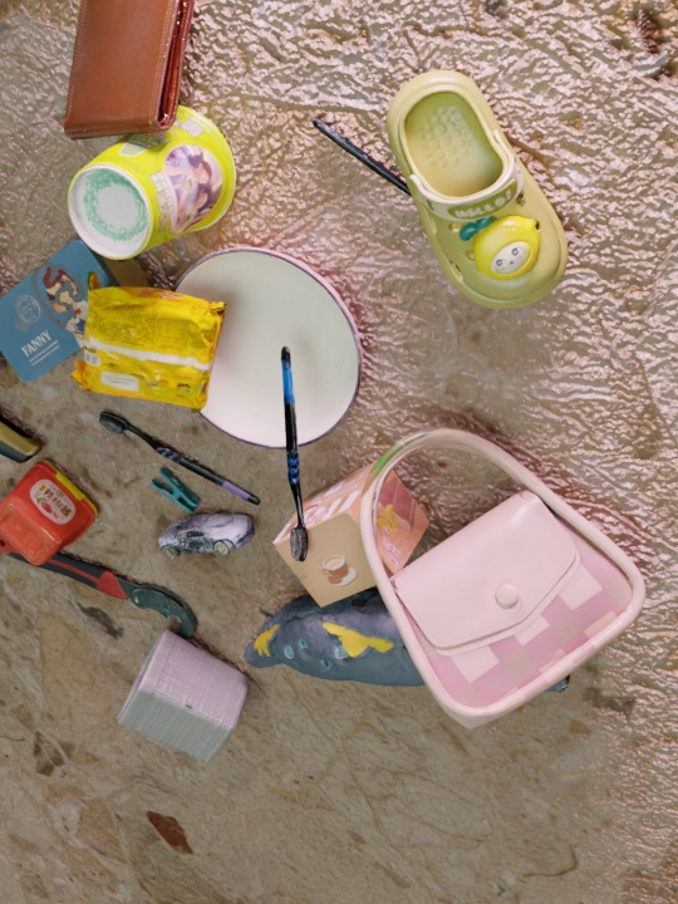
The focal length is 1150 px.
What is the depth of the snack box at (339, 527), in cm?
104.7
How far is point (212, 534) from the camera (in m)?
1.149
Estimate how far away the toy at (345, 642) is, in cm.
108.9
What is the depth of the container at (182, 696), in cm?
126.3
